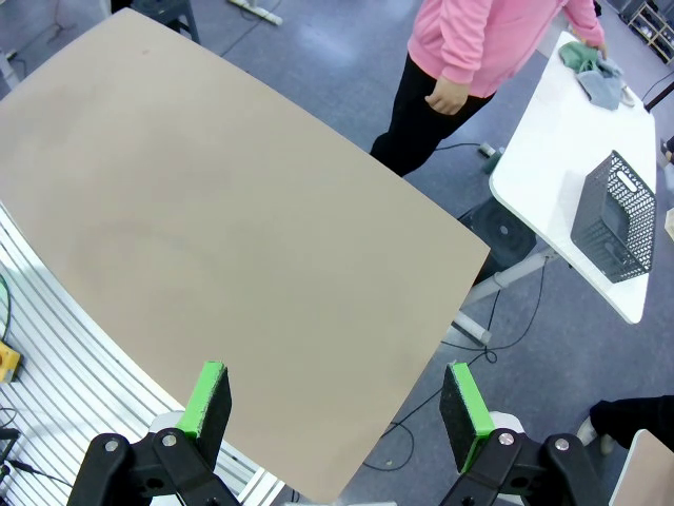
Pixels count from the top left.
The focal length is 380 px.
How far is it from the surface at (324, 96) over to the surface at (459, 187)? 0.87 m
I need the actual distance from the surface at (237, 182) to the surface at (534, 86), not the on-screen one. 2.67 m
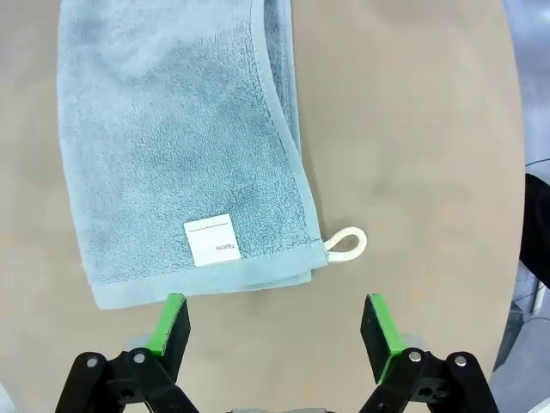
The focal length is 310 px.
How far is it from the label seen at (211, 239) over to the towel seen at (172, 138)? 0.07 m
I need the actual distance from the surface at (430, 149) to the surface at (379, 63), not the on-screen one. 0.07 m
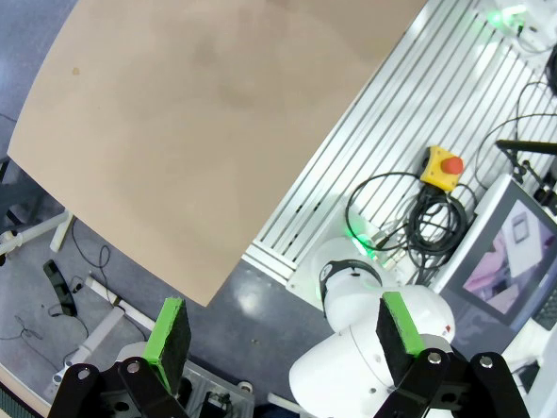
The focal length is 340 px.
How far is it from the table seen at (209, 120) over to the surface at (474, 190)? 0.62 m
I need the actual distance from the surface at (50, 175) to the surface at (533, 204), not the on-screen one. 1.12 m
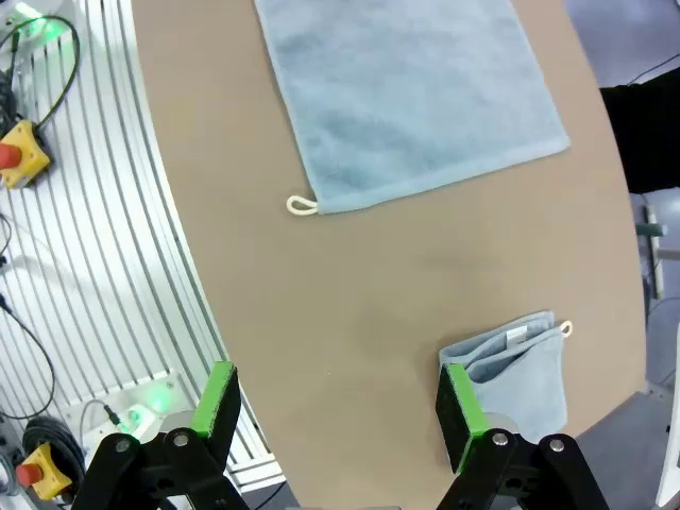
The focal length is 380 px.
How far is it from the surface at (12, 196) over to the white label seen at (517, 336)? 0.78 m
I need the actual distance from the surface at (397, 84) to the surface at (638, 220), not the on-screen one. 1.81 m
